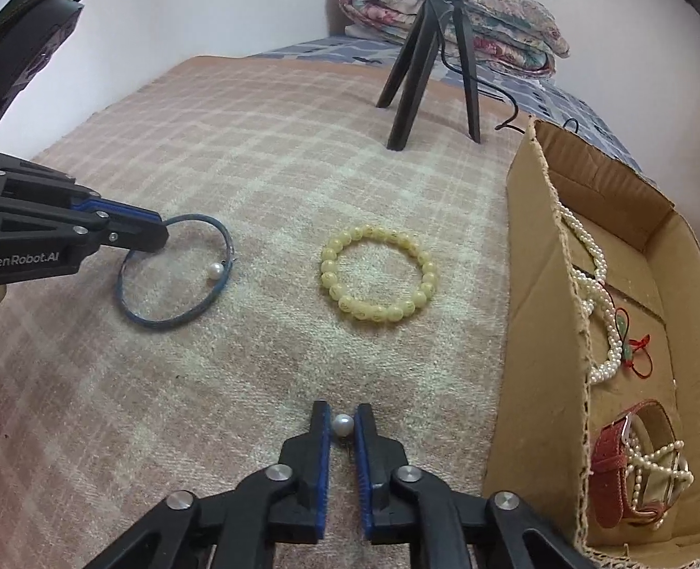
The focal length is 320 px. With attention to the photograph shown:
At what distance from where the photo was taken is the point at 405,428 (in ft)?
0.370

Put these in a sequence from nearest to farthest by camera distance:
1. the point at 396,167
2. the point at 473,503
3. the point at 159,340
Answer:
the point at 473,503, the point at 159,340, the point at 396,167

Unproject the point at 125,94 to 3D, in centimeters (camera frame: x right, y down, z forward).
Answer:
(-39.2, -36.6, 39.6)

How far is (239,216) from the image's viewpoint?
7.10 inches

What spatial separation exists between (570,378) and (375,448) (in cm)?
5.9

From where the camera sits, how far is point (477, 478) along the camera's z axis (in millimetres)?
101

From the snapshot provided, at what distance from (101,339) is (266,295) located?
0.092 m

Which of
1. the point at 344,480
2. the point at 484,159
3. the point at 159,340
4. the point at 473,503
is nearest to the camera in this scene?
the point at 473,503

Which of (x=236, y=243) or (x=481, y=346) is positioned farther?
(x=236, y=243)

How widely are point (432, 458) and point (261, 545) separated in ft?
0.260

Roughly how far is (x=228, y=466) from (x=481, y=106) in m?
0.489

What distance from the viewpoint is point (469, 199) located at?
211 millimetres

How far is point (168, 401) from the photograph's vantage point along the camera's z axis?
0.363ft

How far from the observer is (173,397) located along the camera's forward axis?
0.367 feet

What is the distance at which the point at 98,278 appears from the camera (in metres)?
0.148

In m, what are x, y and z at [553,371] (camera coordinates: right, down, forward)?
(0.061, 0.024, 0.079)

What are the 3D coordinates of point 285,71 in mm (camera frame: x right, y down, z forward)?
(-93, -334, 409)

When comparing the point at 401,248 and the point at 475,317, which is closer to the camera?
the point at 475,317

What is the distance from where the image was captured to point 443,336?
13.9 cm

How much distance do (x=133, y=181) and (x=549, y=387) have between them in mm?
293

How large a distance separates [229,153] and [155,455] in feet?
0.728

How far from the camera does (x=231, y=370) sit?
0.399ft
